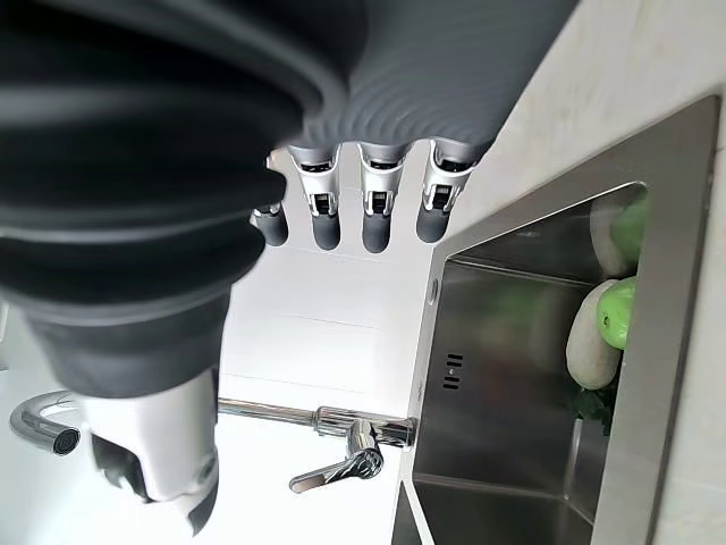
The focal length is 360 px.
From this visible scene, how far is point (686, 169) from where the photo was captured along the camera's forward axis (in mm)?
142

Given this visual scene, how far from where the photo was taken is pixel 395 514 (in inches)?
20.05

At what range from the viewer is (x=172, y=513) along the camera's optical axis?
64 millimetres

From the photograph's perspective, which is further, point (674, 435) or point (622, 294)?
point (622, 294)

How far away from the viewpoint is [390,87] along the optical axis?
0.236 feet

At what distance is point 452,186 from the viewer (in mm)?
152

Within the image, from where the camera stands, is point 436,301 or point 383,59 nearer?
point 383,59

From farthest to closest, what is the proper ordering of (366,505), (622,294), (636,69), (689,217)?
(366,505)
(622,294)
(636,69)
(689,217)

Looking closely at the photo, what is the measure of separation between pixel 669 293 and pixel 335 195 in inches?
5.52

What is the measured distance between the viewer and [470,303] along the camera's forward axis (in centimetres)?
44.9

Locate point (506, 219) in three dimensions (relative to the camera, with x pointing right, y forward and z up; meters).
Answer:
(0.136, 0.303, 0.060)

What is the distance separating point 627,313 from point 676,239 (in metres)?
0.228

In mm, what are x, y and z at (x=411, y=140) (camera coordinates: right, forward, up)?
(18, 97, 41)

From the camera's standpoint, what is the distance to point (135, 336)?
1.93 inches

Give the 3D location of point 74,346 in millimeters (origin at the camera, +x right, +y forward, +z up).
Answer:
(-36, 48, -8)

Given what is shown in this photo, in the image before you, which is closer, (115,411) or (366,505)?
(115,411)

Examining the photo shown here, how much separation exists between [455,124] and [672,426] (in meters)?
0.134

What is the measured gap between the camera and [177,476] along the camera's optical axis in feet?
0.205

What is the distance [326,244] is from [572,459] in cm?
46.2

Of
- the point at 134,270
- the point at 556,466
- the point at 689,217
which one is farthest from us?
the point at 556,466

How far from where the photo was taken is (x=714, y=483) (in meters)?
0.108

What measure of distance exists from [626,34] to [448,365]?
34.8 cm

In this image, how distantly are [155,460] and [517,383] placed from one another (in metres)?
0.470
